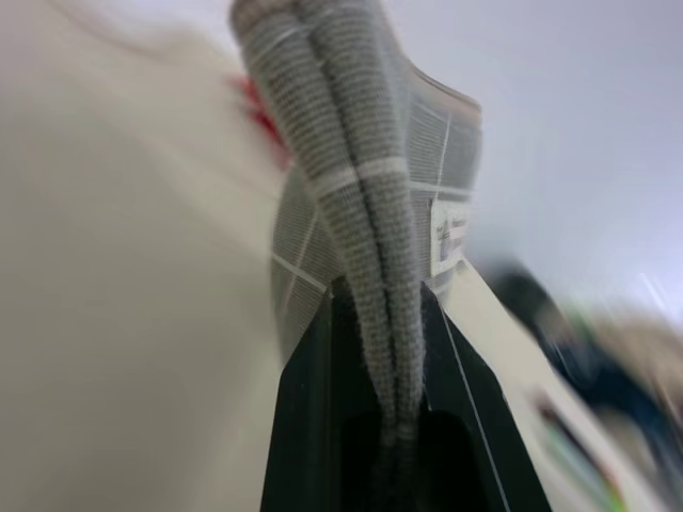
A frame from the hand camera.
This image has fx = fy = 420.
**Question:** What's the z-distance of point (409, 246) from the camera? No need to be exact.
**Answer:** Approximately 0.06 meters

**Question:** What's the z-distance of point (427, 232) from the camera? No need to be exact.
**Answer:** Approximately 0.13 meters

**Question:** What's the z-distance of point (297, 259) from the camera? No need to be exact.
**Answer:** Approximately 0.11 meters

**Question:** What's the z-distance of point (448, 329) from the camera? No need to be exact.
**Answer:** Approximately 0.07 meters

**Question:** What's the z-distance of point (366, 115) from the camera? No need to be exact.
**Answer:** Approximately 0.06 meters

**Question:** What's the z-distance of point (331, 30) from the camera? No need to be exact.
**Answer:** Approximately 0.06 meters

